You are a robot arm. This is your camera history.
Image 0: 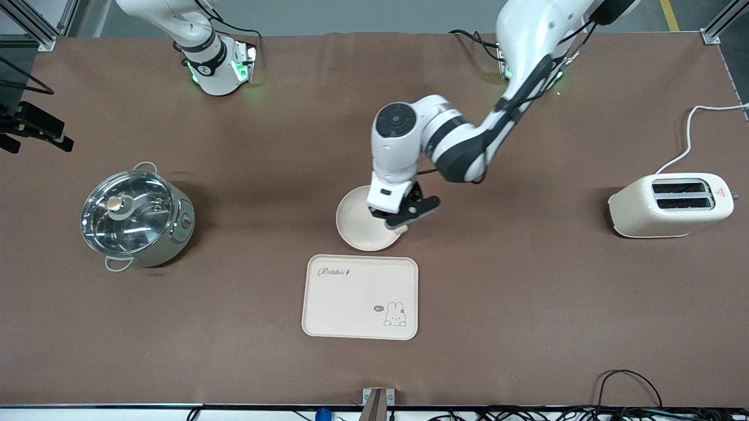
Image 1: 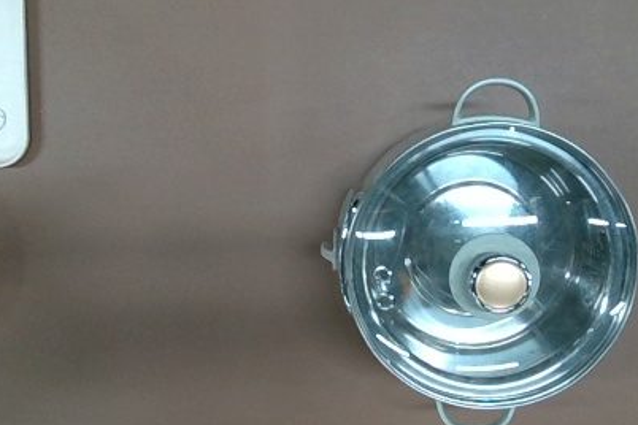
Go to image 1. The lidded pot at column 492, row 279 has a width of 24.1 centimeters.
